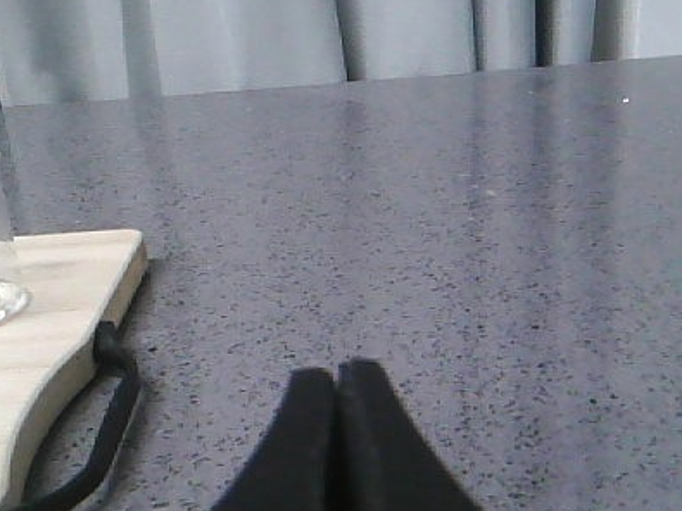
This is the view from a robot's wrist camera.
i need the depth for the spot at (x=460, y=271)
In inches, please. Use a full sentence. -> By my estimate, the spot at (x=460, y=271) is 14.7 inches from the camera.
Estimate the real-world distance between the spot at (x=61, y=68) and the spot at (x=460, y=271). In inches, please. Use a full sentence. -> From the spot at (x=61, y=68) to the spot at (x=460, y=271) it is 18.9 inches.
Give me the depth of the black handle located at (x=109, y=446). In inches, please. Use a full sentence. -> Looking through the camera, the black handle located at (x=109, y=446) is about 10.3 inches away.
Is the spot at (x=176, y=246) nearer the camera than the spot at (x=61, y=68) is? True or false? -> True
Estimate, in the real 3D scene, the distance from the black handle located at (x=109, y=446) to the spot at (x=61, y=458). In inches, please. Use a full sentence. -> The segment joining the black handle located at (x=109, y=446) and the spot at (x=61, y=458) has a length of 0.9 inches.
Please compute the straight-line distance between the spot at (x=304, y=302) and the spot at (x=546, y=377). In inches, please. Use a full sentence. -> The Euclidean distance from the spot at (x=304, y=302) to the spot at (x=546, y=377) measures 4.3 inches.
